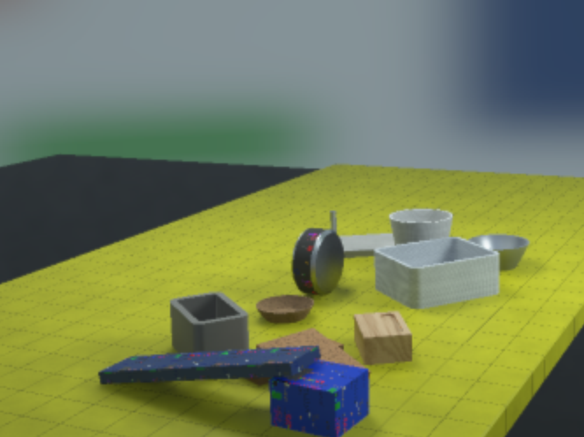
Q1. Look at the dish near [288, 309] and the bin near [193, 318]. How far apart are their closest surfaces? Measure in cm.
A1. Approximately 5.4 centimetres

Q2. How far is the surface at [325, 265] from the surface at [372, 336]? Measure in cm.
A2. Approximately 23.9 centimetres

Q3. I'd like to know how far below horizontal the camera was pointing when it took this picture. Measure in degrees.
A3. Approximately 13°

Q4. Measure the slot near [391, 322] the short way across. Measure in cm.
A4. Approximately 1.6 centimetres

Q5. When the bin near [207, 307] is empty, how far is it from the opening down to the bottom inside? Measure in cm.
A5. Approximately 4.3 centimetres

